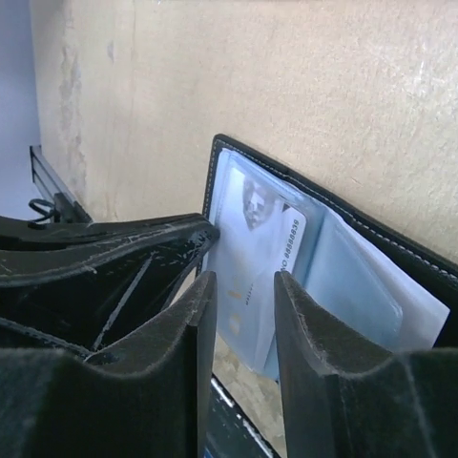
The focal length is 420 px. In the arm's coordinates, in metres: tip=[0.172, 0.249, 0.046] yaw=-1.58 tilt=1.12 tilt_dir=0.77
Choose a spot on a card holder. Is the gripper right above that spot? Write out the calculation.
Card holder: at (400, 293)
Going straight down, the gripper lands at: (312, 264)
Gap right in the image: about 0.040 m
Gap up in the image: about -0.001 m
Image right, in the arm's axes = (cos(yaw), sin(yaw)) = (cos(-1.58), sin(-1.58)) = (-0.009, -1.000)
Image up, in the arm's axes = (-sin(yaw), cos(yaw)) = (1.000, -0.009)
Move = gap right * image right + gap up * image up = 0.040 * (-0.009, -1.000) + (-0.001) * (1.000, -0.009) = (-0.001, -0.040) m
Target = tip + move = (0.172, 0.249) + (-0.001, -0.040) = (0.171, 0.209) m
Length of the move = sqrt((-0.001)^2 + (-0.040)^2) = 0.040 m
Lined up (within 0.02 m)? 0.040 >= 0.02, so no
